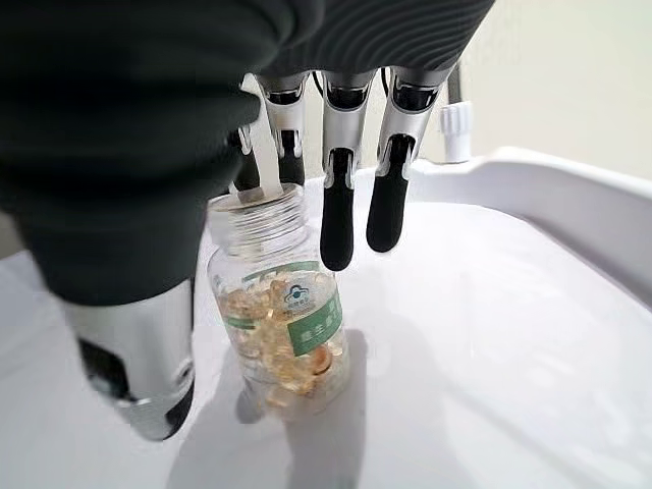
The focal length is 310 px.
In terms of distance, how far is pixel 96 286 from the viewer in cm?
5.2

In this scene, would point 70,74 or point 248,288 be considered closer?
point 70,74

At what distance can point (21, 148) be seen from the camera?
0.132 feet

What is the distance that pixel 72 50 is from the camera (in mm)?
36

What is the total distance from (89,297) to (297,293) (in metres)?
0.09

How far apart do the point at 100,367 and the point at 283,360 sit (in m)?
0.09

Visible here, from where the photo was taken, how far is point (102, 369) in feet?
0.20

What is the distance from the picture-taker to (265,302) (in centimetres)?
13.3

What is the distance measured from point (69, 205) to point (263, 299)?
94mm

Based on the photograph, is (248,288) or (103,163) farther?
(248,288)

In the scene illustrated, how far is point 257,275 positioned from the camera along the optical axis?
5.16 inches

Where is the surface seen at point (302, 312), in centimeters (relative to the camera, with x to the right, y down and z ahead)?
(-0.8, 2.9, 13.8)

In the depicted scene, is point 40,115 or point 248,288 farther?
point 248,288

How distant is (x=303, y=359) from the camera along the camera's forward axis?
0.482 feet

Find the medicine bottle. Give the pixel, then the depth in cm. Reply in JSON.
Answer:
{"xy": [281, 315], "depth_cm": 13.6}

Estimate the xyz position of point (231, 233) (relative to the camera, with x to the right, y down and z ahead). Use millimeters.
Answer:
(-36, -6, 125)

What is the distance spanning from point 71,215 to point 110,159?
0.01 m

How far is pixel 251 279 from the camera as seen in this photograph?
131 mm
